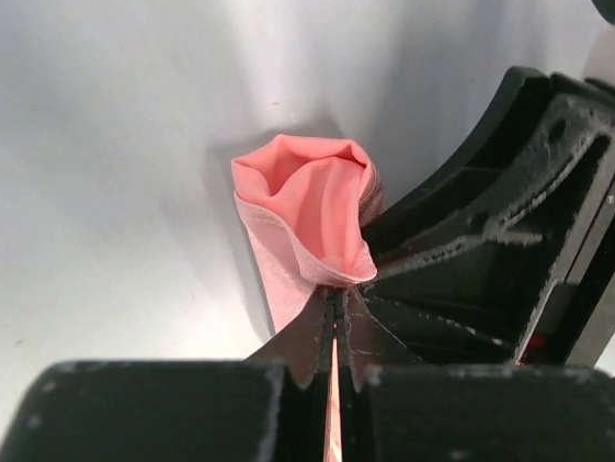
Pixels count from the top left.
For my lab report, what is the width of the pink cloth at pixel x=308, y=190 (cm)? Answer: ~5.6 cm
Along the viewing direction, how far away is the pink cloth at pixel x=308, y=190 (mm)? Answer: ~153 mm
